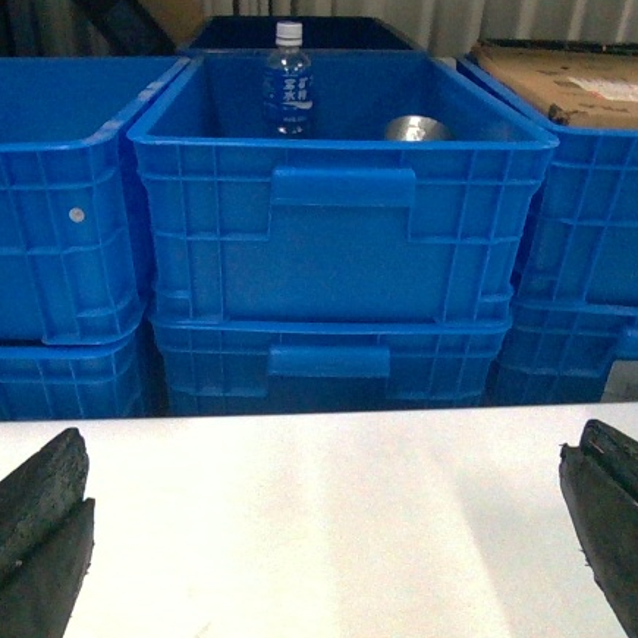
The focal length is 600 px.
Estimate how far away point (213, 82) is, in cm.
78.0
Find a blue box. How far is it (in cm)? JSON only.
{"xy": [345, 225], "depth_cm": 45.2}
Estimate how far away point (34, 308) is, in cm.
45.5
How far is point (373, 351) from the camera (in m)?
0.501
